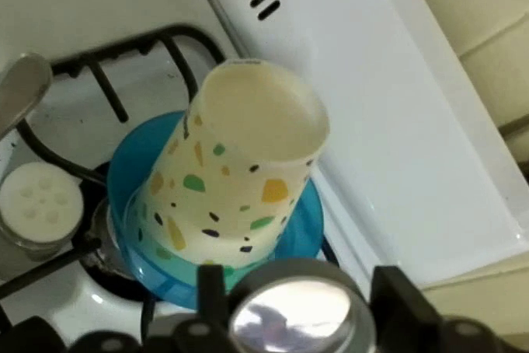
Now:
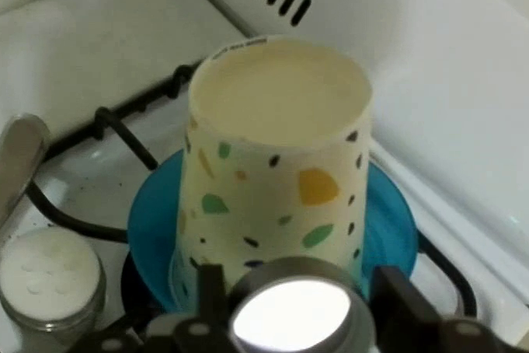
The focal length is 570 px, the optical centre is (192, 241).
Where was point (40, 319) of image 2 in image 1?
[26, 238]
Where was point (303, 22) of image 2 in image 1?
[269, 19]
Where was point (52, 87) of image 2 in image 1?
[37, 15]
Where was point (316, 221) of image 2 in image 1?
[266, 212]
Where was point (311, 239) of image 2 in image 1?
[256, 224]
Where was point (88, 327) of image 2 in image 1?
[55, 251]
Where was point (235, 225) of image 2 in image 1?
[206, 203]
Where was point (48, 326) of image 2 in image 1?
[34, 246]
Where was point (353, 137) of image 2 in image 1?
[309, 163]
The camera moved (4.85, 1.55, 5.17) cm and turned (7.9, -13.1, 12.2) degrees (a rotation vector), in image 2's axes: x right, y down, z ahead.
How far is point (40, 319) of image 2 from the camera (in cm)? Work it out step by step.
Match in image 1: (26, 238)
Lens distortion: small
Corrected for the turn = (26, 238) rotated by (-7.9, 13.1, -12.2) degrees = (170, 336)
Shift in x = 170 − 40 = 130 px
Pixels from centre = 170 − 192 = -22 px
Depth = (focal length × move right − pixels from centre × move ahead) / shift = (570 × 4.85 − (-22) × 5.17) / 130 = (2764.5 − (-113.74)) / 130 = 2878.24 / 130 = 22.1 cm
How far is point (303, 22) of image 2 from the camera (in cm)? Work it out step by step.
Match in image 1: (269, 19)
Lens distortion: small
Corrected for the turn = (269, 19) rotated by (-7.9, 13.1, -12.2) degrees = (359, 72)
Shift in x = 359 − 303 = 56 px
Pixels from centre = 359 − 192 = 167 px
Depth = (focal length × move right − pixels from centre × move ahead) / shift = (570 × 4.85 − 167 × 5.17) / 56 = (2764.5 − 863.39) / 56 = 1901.11 / 56 = 33.9 cm
